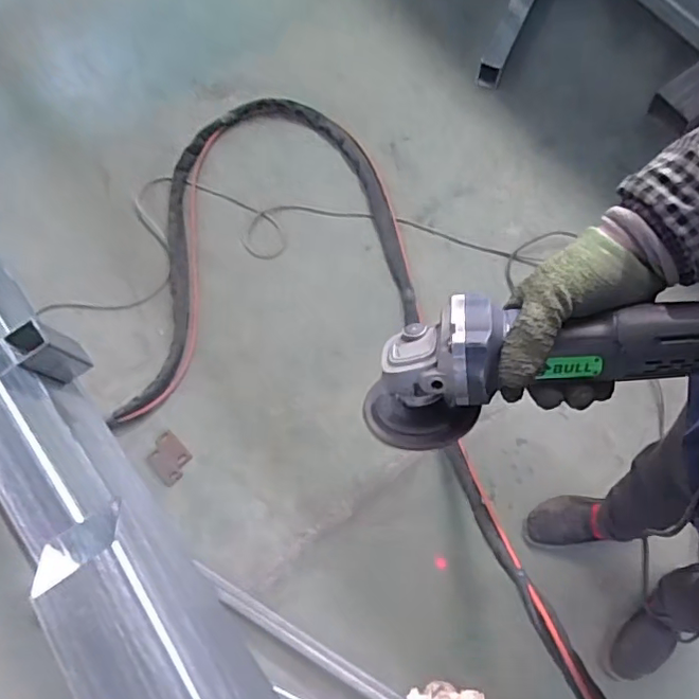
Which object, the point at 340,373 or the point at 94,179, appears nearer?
the point at 340,373

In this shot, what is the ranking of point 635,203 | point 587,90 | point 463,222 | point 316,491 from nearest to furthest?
point 635,203
point 316,491
point 463,222
point 587,90

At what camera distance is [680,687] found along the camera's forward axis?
1.07 m

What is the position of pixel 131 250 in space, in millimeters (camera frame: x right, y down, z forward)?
(-500, -230, 1504)

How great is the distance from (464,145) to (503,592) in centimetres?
110.4

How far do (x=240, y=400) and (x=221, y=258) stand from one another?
1.178 feet

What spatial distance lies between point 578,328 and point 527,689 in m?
1.01

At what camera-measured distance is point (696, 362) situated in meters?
0.38

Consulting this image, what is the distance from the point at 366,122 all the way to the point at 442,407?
1.29m

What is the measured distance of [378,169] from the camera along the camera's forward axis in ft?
5.07

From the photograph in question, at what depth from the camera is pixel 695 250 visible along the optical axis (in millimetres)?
361

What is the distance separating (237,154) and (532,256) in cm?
78.4

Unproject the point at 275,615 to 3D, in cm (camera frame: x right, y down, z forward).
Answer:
(-14.1, 54.0, 120.8)

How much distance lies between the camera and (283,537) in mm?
1274

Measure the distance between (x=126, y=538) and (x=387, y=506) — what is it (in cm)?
92.8

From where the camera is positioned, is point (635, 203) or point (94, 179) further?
point (94, 179)

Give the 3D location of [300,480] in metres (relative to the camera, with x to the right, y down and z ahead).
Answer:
(-0.100, 0.291, 1.321)

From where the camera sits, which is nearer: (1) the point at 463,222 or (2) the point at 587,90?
(1) the point at 463,222

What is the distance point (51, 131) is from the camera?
1.73 meters

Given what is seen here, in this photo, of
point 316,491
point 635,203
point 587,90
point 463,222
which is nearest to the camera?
point 635,203

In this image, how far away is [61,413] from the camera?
1.793 ft

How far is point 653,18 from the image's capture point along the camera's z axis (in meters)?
1.50

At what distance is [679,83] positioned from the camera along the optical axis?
1.43m
